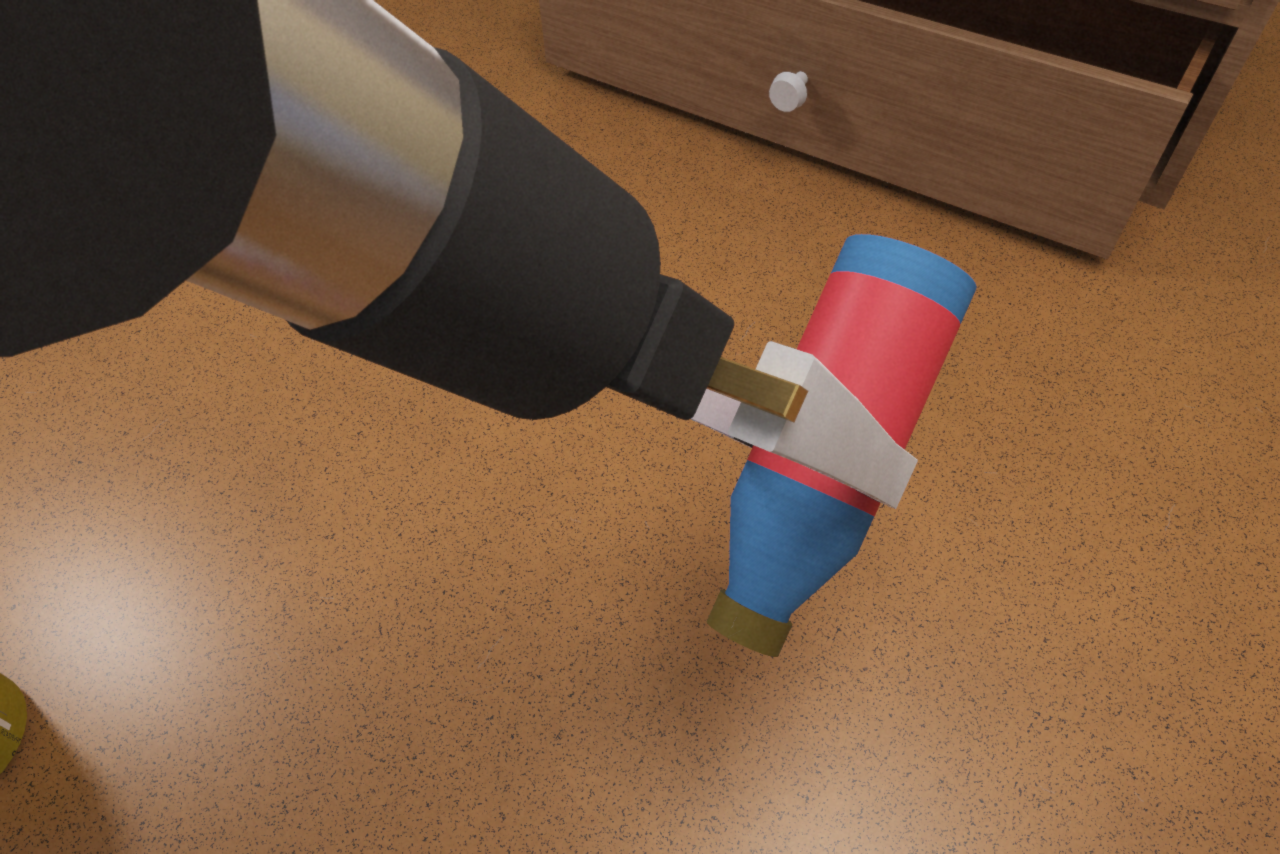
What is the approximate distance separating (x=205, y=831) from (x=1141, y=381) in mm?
592

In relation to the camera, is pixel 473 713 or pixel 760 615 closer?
pixel 760 615

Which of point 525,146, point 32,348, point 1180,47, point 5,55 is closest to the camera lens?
point 5,55

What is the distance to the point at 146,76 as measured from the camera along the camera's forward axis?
100mm

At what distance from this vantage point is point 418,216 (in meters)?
0.148

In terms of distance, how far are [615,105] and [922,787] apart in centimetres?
59.6

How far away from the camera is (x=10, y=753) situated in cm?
43.5

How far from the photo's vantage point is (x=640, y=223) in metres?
0.196

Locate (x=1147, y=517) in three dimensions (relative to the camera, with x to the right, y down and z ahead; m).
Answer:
(0.292, 0.052, 0.511)

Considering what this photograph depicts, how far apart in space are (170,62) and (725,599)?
0.269 metres

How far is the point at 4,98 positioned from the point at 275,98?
36 mm

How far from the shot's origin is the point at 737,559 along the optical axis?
1.087 ft

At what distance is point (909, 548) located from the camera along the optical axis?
502mm

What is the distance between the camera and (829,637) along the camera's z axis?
0.471 m

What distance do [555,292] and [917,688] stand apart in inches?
14.11

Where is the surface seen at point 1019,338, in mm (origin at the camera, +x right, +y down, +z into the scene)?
(255, -60, 598)

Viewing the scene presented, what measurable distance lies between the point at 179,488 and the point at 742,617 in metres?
0.384

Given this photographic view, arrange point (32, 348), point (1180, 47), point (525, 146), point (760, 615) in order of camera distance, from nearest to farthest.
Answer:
point (32, 348) → point (525, 146) → point (760, 615) → point (1180, 47)

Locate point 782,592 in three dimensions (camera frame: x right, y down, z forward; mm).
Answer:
(52, 60, 324)

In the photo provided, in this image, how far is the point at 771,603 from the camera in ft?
1.071

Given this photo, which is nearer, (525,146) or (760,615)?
(525,146)

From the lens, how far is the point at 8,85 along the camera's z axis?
0.095 metres
